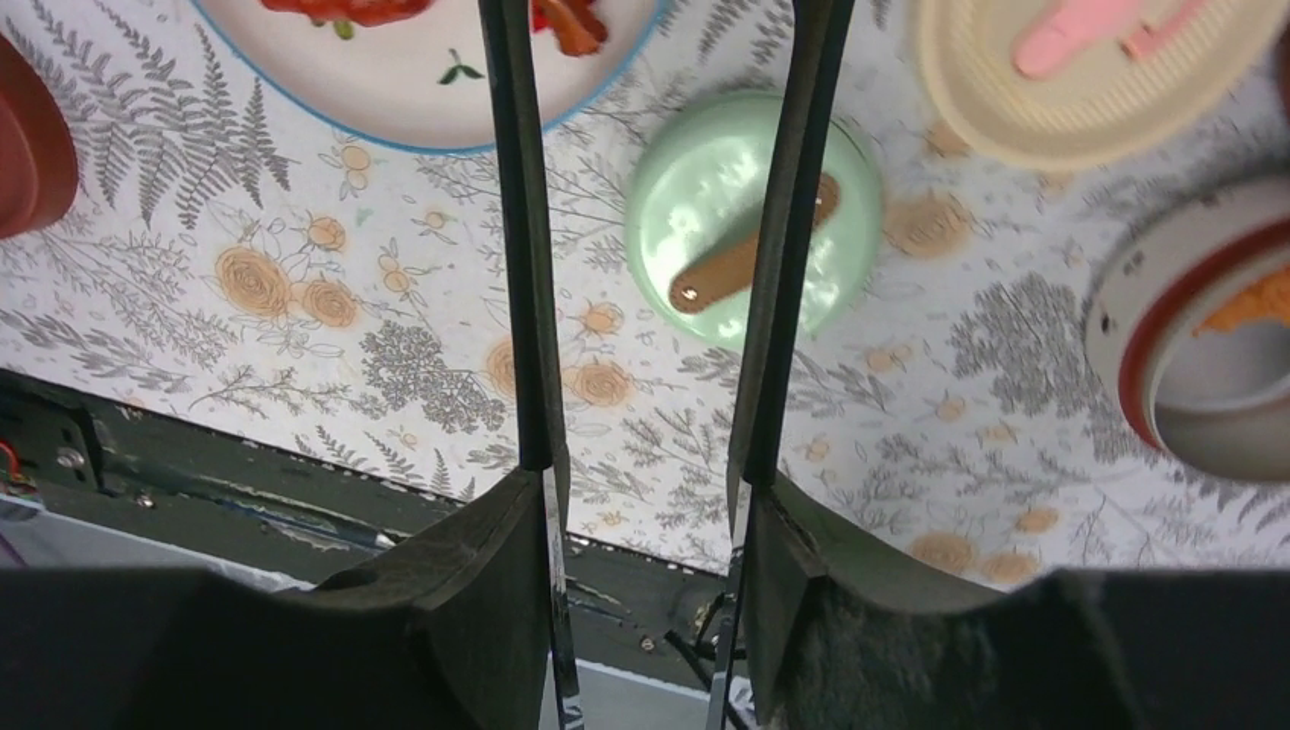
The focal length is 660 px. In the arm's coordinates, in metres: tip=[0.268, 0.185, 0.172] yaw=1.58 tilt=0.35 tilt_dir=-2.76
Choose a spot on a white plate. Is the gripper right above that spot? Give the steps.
White plate: at (426, 107)
Where the gripper would land: (696, 235)
Error right in the image ≈ -0.113 m
Error up in the image ≈ 0.047 m
Image right, in the arm's axes = (cos(yaw), sin(yaw)) = (cos(1.58), sin(1.58)) = (-0.009, 1.000)
Image up, in the arm's axes = (-sin(yaw), cos(yaw)) = (-1.000, -0.009)
Move = error right · image right + error up · image up = -0.113 · (-0.009, 1.000) + 0.047 · (-1.000, -0.009) = (-0.046, -0.113) m
Goal = tip + move = (0.268, 0.185) + (-0.046, -0.113) = (0.222, 0.072) m
Length of the move = √((-0.046)² + (-0.113)²) = 0.122 m
Lined up (within 0.02 m)? 0.122 ≥ 0.02, so no
